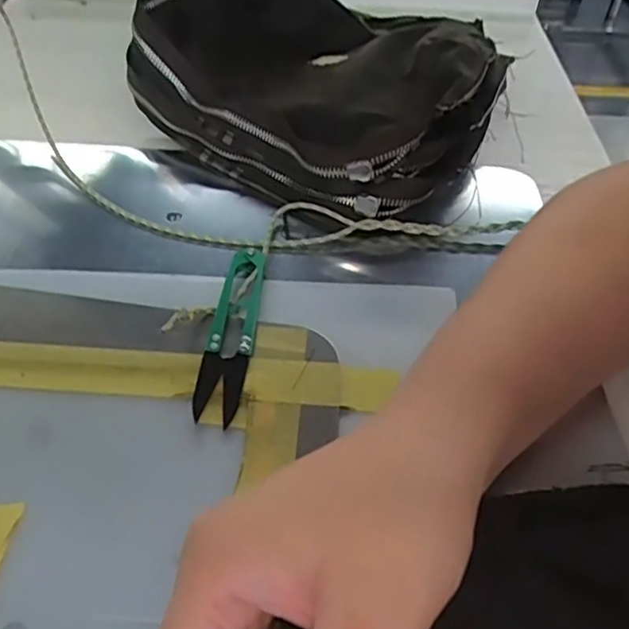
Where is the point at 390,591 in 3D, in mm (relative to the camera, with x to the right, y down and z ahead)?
(18, 66, 151)

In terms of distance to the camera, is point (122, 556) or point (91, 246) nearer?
point (122, 556)

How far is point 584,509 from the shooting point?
0.244 metres

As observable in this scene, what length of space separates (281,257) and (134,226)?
0.090 meters

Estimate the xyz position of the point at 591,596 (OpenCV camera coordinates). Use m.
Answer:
(0.096, 0.098, 0.220)

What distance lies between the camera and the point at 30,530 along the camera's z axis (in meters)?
0.241

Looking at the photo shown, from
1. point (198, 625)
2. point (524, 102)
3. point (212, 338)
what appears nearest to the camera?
point (198, 625)

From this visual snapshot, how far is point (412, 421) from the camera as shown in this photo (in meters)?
0.188

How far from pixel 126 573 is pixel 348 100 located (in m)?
0.284

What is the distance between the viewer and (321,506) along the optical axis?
164mm

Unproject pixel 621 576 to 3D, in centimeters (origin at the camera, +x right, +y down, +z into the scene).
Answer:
(10.8, 9.2, 22.3)

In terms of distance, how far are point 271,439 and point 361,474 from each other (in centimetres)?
10.6

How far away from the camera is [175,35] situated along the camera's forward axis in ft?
1.406

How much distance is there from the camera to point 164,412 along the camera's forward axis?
278 millimetres

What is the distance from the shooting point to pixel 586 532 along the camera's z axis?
0.233 metres

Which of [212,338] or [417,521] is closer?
[417,521]

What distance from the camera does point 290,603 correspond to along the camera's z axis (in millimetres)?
158

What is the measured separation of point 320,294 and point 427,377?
0.435 ft

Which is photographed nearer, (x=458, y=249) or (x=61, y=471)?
(x=61, y=471)

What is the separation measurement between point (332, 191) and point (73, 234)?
0.494 ft

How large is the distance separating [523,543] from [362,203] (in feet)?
0.669

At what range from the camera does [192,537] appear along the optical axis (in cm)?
16.9

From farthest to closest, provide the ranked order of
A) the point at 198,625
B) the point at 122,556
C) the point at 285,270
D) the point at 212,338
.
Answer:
the point at 285,270, the point at 212,338, the point at 122,556, the point at 198,625
